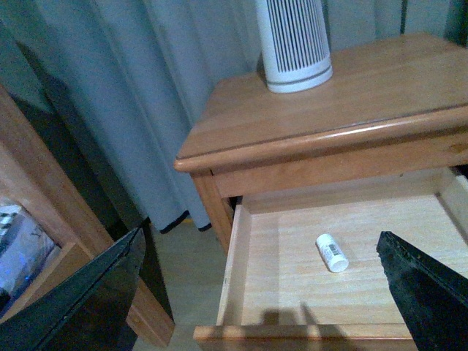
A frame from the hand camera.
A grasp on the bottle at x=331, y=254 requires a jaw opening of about 3.0cm.
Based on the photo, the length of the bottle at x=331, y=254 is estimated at 6.7cm.
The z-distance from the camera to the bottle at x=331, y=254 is 44.0cm.
